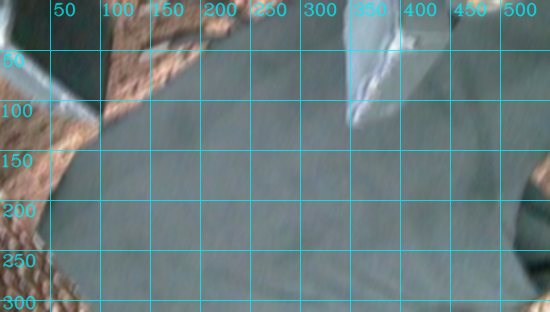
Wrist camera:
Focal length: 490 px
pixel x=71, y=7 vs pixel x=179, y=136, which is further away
pixel x=179, y=136
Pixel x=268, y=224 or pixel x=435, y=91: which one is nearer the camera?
pixel x=435, y=91
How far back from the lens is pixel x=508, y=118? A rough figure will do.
165 mm
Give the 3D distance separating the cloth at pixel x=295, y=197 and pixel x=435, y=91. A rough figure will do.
79 mm
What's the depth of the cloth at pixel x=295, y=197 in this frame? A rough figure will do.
223 mm
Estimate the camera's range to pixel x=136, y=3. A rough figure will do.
255 mm
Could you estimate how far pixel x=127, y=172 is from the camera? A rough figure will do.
257 mm
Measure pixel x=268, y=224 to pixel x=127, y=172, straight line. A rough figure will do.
80 mm
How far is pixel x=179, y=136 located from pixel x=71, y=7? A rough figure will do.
154 mm
